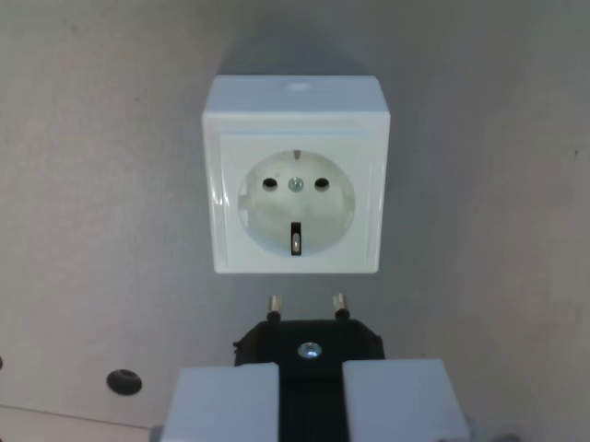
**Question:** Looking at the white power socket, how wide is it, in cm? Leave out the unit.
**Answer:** 5.9

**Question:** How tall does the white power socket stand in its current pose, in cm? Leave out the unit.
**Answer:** 5.2

